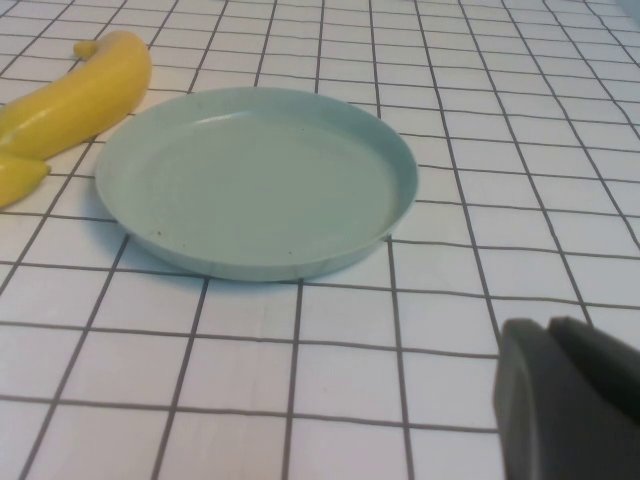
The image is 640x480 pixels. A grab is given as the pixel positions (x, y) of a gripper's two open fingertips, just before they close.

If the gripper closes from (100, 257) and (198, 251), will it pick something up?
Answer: No

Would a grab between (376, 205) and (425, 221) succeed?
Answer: Yes

